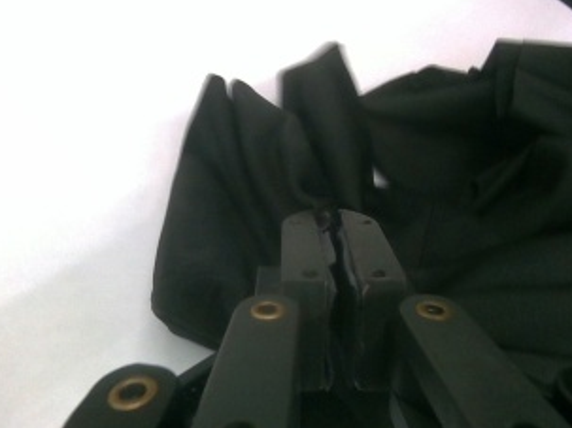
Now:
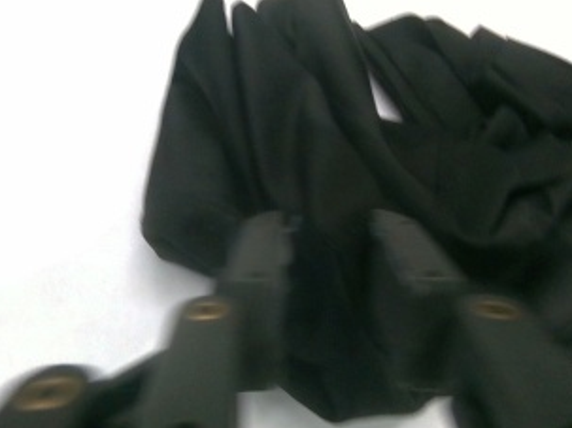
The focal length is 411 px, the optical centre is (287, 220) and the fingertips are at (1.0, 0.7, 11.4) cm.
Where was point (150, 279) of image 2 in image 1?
[161, 355]
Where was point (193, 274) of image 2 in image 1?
[200, 348]
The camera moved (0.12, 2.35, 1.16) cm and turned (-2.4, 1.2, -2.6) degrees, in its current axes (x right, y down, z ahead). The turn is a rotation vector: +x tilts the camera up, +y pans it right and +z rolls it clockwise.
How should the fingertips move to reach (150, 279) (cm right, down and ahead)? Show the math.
Same point in image 1: (161, 355)
Lens distortion: small
Without the rotation = (161, 355) rotated by (2.4, -1.2, 2.6) degrees = (148, 331)
Disparity in y = 331 - 279 = 52 px
Pixels from centre = 331 - 220 = 111 px
Depth = (focal length * move down - pixels from centre * move ahead) / disparity = (411 * 2.35 - 111 * 1.16) / 52 = (965.85 - 128.76) / 52 = 837.09 / 52 = 16.1 cm
Right of the camera = (x - centre x) * depth / focal length = (150 - 287) * 16.1 / 411 = -5.4 cm
Down from the camera = (y - centre y) * depth / focal length = (279 - 220) * 16.1 / 411 = 2.3 cm
From the fingertips = (right, down, depth) - fingertips = (-5.4, 2.3, 16.1) - (1.0, 0.7, 11.4) = (-6.4, 1.6, 4.7) cm
Between the fingers? no
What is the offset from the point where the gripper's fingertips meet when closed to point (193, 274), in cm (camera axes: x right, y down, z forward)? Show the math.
Same point in image 1: (200, 348)
Lens distortion: small
Without the rotation = (200, 348) rotated by (2.4, -1.2, 2.6) degrees = (187, 326)
Disparity in y = 326 - 274 = 52 px
Pixels from centre = 326 - 220 = 106 px
Depth = (focal length * move down - pixels from centre * move ahead) / disparity = (411 * 2.35 - 106 * 1.16) / 52 = (965.85 - 122.96) / 52 = 842.89 / 52 = 16.2 cm
Right of the camera = (x - centre x) * depth / focal length = (193 - 287) * 16.2 / 411 = -3.7 cm
Down from the camera = (y - centre y) * depth / focal length = (274 - 220) * 16.2 / 411 = 2.1 cm
From the fingertips = (right, down, depth) - fingertips = (-3.7, 2.1, 16.2) - (1.0, 0.7, 11.4) = (-4.7, 1.4, 4.8) cm
Between the fingers? no
